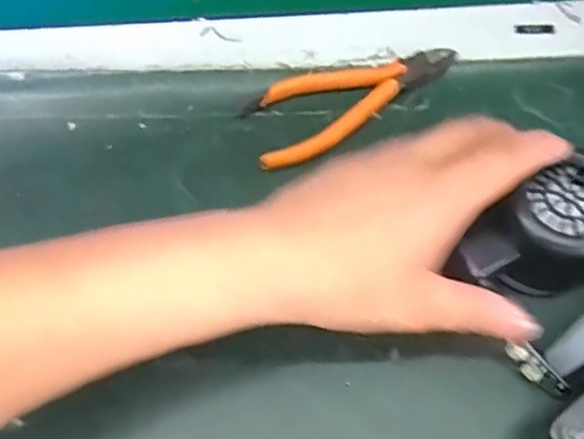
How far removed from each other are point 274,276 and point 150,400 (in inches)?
4.49

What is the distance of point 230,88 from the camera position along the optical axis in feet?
1.173

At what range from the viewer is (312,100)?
35.1cm

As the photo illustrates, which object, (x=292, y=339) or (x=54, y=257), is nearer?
(x=54, y=257)

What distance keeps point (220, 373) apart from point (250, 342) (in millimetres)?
20

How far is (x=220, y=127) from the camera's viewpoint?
35.4cm

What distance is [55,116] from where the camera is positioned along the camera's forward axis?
352mm

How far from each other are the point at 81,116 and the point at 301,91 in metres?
0.130

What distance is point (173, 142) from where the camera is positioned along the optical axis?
352mm

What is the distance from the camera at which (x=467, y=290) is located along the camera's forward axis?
240 millimetres

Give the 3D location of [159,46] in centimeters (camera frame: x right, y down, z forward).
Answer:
(-8.2, -10.7, 37.4)

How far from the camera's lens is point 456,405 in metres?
0.276

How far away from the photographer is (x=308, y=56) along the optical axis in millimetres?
367

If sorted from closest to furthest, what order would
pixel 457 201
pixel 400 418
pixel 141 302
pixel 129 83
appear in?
pixel 141 302, pixel 457 201, pixel 400 418, pixel 129 83

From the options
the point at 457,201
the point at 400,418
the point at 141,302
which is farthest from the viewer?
the point at 400,418

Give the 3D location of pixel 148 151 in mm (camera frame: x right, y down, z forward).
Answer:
(-83, -39, 351)

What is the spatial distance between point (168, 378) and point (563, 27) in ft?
0.989

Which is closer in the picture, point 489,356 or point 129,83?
point 489,356

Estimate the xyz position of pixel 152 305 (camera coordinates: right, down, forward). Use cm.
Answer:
(-4.7, 2.9, 20.2)

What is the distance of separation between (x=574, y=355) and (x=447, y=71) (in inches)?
7.08

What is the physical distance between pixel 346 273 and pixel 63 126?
8.59 inches

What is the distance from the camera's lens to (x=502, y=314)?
24.3cm
